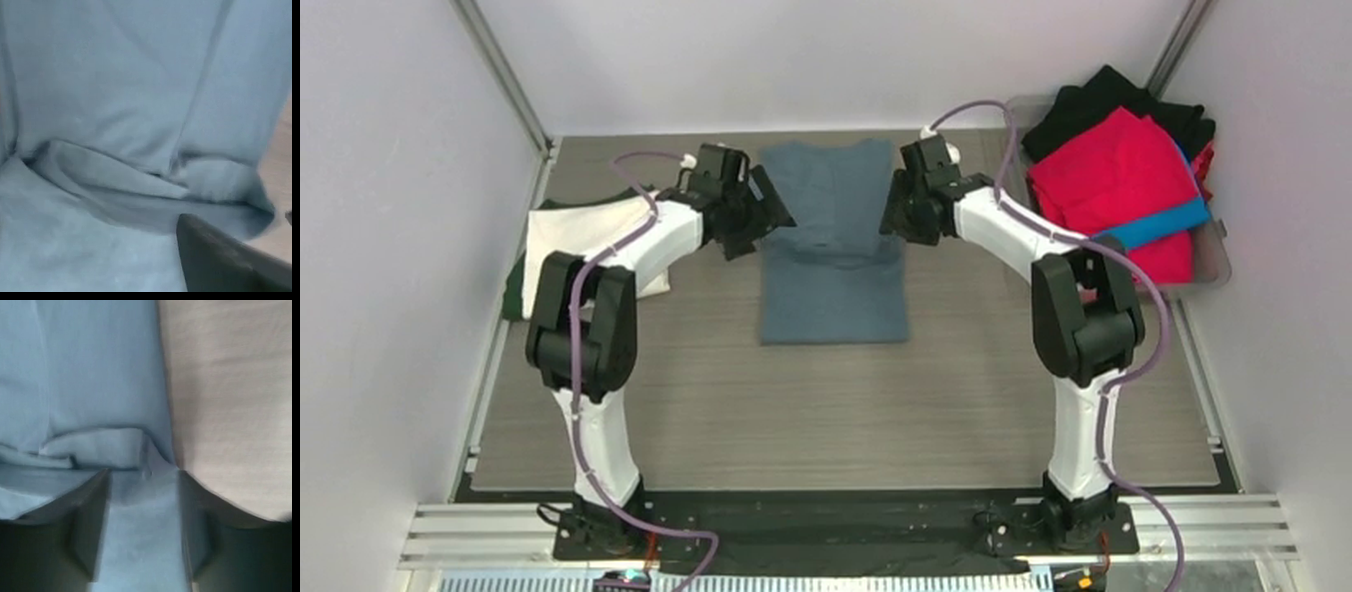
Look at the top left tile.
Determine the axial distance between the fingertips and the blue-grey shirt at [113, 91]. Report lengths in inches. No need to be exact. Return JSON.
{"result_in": 4}

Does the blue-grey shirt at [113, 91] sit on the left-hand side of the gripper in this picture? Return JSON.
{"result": false}

